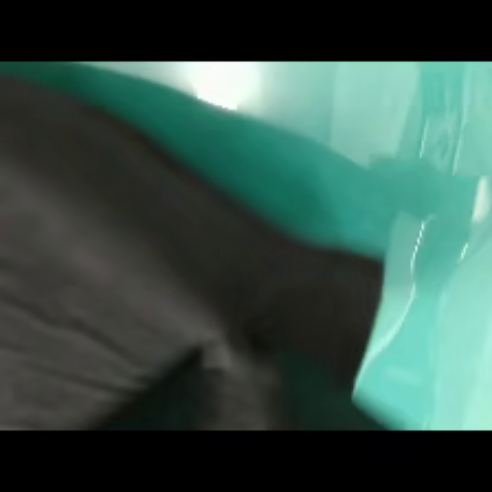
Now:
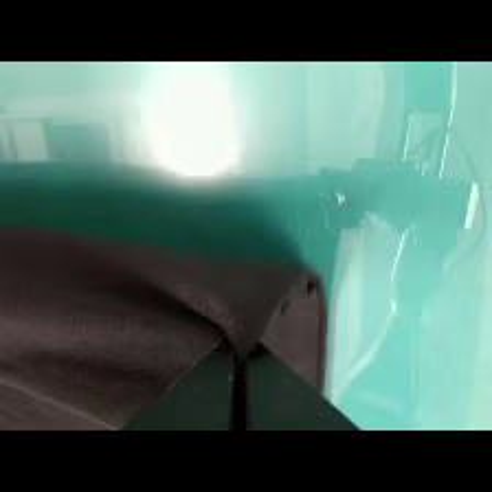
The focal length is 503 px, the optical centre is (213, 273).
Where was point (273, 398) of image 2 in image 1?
on the gripper
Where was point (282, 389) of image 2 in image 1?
on the gripper
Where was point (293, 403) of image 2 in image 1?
on the gripper
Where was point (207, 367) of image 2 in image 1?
on the gripper
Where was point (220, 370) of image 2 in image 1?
on the gripper
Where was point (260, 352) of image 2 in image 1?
on the gripper
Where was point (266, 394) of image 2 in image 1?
on the gripper
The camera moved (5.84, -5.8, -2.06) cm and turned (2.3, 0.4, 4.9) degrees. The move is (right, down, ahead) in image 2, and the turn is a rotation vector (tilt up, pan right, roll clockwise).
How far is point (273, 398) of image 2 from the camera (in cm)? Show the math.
In image 1: it moves with the camera, so can't triangulate
Depth ≈ 12.0 cm
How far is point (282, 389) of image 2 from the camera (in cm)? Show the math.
In image 1: it moves with the camera, so can't triangulate
Depth ≈ 12.3 cm
